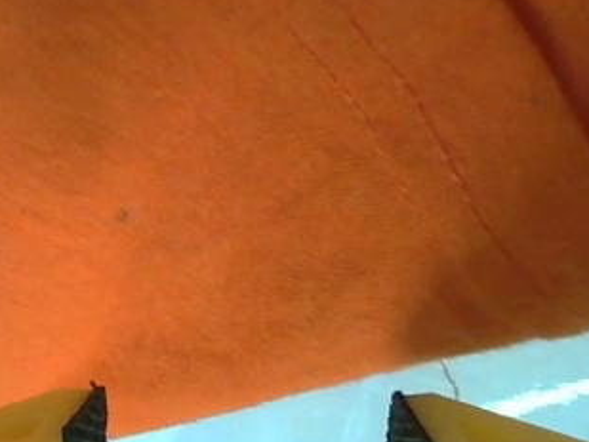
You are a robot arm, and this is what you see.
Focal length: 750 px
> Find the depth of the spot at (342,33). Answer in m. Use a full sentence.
In camera coordinates, the spot at (342,33) has a depth of 0.086 m.
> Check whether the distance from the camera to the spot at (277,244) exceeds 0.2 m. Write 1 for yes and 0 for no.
0
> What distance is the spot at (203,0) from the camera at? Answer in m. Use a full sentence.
The depth of the spot at (203,0) is 0.088 m.
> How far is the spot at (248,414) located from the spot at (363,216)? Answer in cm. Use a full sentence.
In the real scene, the spot at (248,414) and the spot at (363,216) are separated by 6.7 cm, point to point.
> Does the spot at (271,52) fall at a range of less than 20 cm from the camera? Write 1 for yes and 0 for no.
1
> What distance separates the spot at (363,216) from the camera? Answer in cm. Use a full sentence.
Along the camera's viewing axis, the spot at (363,216) is 10.2 cm out.
